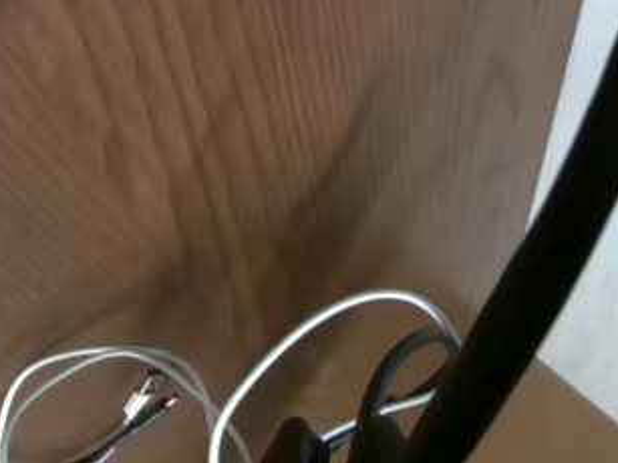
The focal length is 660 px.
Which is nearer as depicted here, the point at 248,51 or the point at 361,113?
the point at 248,51

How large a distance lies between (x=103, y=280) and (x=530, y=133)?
407 millimetres

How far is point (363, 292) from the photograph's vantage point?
51.9cm

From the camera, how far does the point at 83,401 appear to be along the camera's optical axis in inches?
13.47

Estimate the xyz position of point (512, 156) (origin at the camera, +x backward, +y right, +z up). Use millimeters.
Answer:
(-563, 178, 66)

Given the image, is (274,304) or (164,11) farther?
(274,304)

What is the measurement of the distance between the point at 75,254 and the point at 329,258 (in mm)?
198

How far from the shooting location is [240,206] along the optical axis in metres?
0.328

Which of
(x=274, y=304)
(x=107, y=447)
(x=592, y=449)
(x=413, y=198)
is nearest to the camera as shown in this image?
(x=107, y=447)

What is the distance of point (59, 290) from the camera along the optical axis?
276 millimetres

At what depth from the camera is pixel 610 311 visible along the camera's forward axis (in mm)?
743

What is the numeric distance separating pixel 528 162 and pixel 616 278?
0.618 ft

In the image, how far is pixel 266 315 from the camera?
0.428m

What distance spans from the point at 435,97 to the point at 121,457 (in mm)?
295

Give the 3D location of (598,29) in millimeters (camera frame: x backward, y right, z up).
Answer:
(-477, 218, 152)

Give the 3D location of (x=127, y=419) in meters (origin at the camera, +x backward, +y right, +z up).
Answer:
(-0.386, -0.105, -0.109)

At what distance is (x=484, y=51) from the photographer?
40.5 centimetres

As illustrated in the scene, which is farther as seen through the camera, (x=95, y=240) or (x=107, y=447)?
(x=107, y=447)

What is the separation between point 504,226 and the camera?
0.686 m

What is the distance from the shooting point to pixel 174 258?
31.7 cm

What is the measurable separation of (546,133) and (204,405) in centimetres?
38.6

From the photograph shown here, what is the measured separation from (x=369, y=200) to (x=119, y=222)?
191 millimetres

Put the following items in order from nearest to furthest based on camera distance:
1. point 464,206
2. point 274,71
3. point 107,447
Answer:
point 274,71 < point 107,447 < point 464,206
